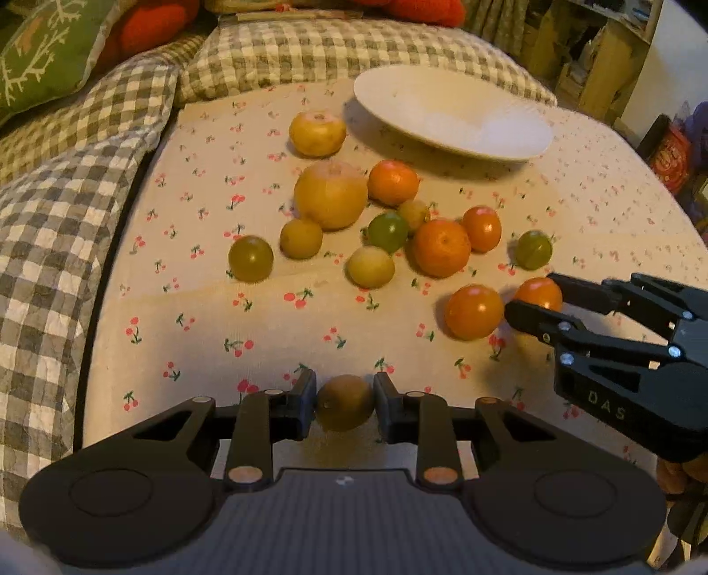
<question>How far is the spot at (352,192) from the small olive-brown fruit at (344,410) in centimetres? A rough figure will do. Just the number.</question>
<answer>14</answer>
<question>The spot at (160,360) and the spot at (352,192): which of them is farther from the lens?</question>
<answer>spot at (352,192)</answer>
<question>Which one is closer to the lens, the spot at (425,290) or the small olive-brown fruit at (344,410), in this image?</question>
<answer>small olive-brown fruit at (344,410)</answer>
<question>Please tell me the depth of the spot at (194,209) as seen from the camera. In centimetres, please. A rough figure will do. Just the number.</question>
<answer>24</answer>
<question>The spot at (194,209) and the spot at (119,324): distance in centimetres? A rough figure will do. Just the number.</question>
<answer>11</answer>
